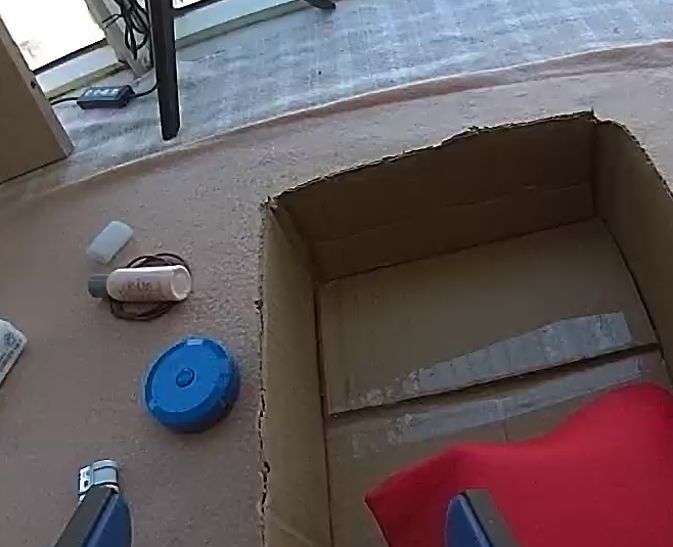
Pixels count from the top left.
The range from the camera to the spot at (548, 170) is 0.29 meters.
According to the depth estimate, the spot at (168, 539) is 0.27 meters from the camera.
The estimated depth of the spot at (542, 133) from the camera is 0.27 meters.
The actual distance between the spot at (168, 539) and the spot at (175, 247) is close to 0.19 meters.
